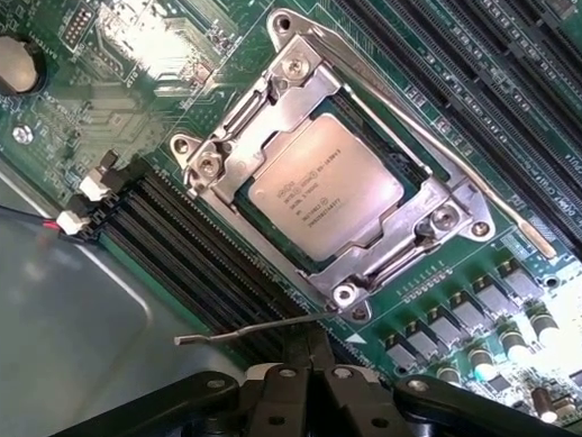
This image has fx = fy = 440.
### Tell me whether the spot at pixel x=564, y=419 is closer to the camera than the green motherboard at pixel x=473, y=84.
nope

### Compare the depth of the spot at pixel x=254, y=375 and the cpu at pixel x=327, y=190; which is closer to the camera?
spot at pixel x=254, y=375

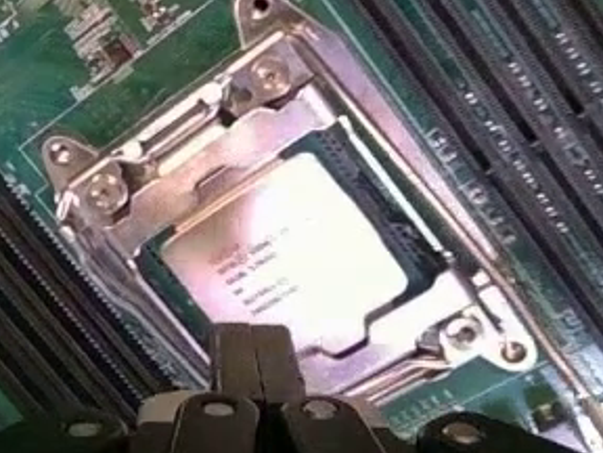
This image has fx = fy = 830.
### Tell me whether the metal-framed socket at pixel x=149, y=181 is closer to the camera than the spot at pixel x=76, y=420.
nope

